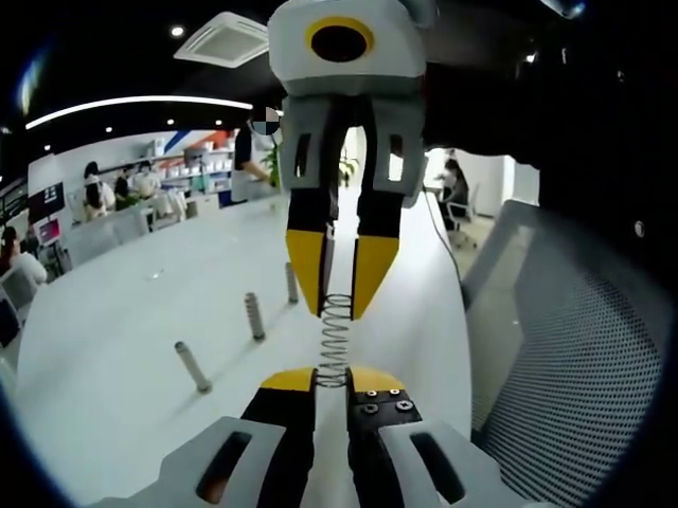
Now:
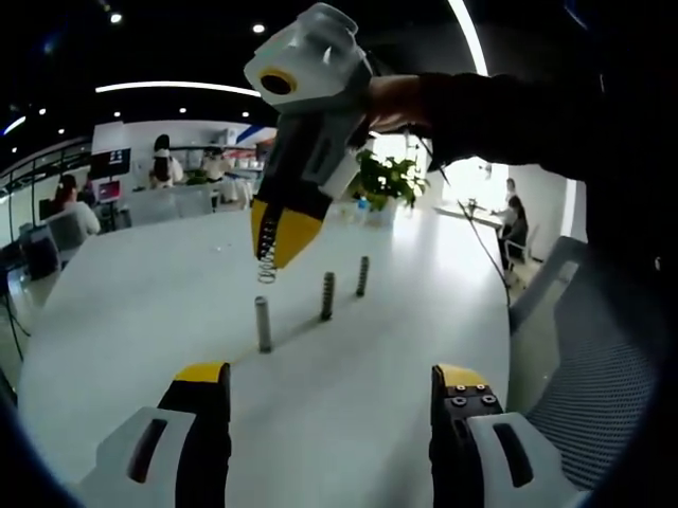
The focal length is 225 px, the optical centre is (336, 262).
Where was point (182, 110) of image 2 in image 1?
[108, 129]
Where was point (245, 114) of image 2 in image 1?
[170, 122]
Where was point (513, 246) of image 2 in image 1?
[455, 206]
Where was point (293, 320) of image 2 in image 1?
[228, 348]
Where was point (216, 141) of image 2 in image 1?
[145, 155]
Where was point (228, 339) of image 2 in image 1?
[170, 383]
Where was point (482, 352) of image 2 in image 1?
[436, 343]
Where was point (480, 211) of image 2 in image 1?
hidden
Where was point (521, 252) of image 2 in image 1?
[465, 211]
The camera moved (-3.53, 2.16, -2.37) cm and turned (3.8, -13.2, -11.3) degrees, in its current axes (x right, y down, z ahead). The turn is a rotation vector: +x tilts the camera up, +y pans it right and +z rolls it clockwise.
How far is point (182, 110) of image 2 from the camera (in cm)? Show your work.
In image 1: (108, 129)
Lens distortion: too large to triangulate
Estimated depth ≈ 299.6 cm
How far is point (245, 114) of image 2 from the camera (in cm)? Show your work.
In image 1: (170, 122)
Lens distortion: too large to triangulate
Estimated depth ≈ 384.1 cm
